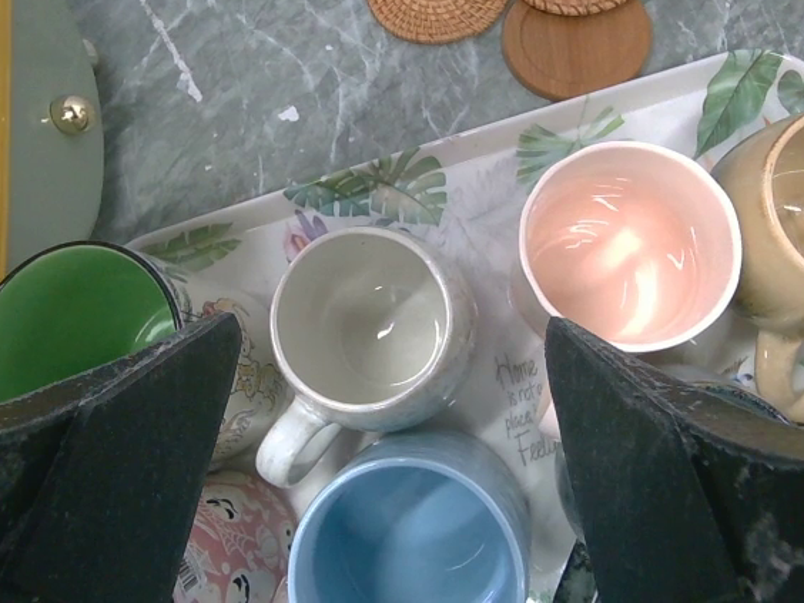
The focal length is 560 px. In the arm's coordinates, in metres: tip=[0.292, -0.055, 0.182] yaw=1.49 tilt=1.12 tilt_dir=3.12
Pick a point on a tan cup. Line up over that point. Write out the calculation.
Tan cup: at (794, 181)
Where the gripper would land: (442, 359)
Error right in the image ≈ 0.174 m
Error up in the image ≈ 0.091 m
Image right, in the arm's axes = (cos(yaw), sin(yaw)) = (cos(1.49), sin(1.49)) = (0.081, 0.997)
Image up, in the arm's axes = (-sin(yaw), cos(yaw)) = (-0.997, 0.081)
Move = error right × image right + error up × image up = 0.174 × (0.081, 0.997) + 0.091 × (-0.997, 0.081) = (-0.077, 0.181) m
Goal = tip + move = (0.292, -0.055) + (-0.077, 0.181) = (0.215, 0.126) m
Distance to move = √((-0.077)² + 0.181²) = 0.197 m
Lined up before the move (within 0.02 m)? 0.197 ≥ 0.02, so no
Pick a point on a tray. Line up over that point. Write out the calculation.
Tray: at (456, 190)
Where the gripper would land: (442, 359)
Error right in the image ≈ 0.002 m
Error up in the image ≈ 0.106 m
Image right, in the arm's axes = (cos(yaw), sin(yaw)) = (cos(1.49), sin(1.49)) = (0.081, 0.997)
Image up, in the arm's axes = (-sin(yaw), cos(yaw)) = (-0.997, 0.081)
Move = error right × image right + error up × image up = 0.002 × (0.081, 0.997) + 0.106 × (-0.997, 0.081) = (-0.106, 0.011) m
Goal = tip + move = (0.292, -0.055) + (-0.106, 0.011) = (0.186, -0.044) m
Distance to move = √((-0.106)² + 0.011²) = 0.107 m
Lined up before the move (within 0.02 m)? 0.107 ≥ 0.02, so no
